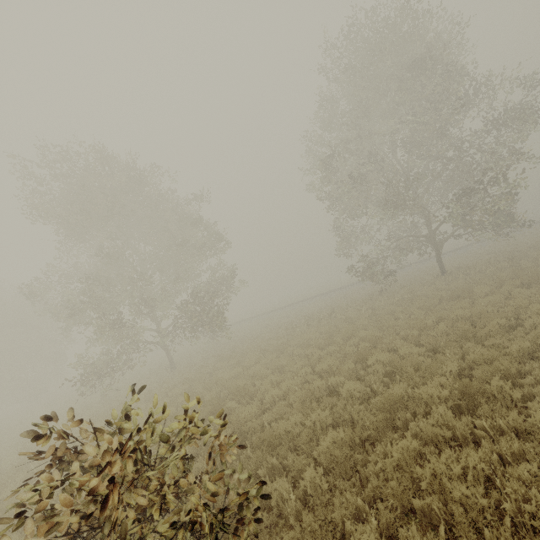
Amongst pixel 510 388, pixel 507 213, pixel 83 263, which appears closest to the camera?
pixel 510 388

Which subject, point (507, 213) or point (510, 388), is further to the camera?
point (507, 213)

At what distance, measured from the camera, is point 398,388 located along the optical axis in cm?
654

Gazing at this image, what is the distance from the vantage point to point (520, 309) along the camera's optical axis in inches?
346

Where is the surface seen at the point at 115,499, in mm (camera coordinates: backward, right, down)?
(-1942, -1114, 1648)

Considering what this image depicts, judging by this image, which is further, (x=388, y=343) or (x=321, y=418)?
(x=388, y=343)

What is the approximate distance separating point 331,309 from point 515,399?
1562 cm

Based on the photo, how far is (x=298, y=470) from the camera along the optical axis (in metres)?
5.38

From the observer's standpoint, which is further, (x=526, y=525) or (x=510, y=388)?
(x=510, y=388)

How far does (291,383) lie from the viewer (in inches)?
370

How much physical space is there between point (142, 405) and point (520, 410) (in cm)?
1457

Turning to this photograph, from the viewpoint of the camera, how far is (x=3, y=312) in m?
29.4

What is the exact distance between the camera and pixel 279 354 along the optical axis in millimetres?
13953

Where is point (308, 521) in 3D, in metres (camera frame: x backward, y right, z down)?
(-3.65, 0.52, 3.40)

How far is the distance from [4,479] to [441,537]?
45.0ft

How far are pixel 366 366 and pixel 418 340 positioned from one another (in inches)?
90.4

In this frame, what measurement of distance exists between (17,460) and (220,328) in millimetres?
11139

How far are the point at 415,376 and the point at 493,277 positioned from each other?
12371mm

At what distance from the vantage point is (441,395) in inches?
222

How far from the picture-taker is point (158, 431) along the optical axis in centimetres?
269

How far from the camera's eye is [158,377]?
19.8m

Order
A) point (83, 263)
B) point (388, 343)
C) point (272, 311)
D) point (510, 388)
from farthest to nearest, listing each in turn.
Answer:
point (272, 311)
point (83, 263)
point (388, 343)
point (510, 388)

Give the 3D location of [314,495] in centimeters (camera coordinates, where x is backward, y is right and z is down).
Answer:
(-464, 76, 388)
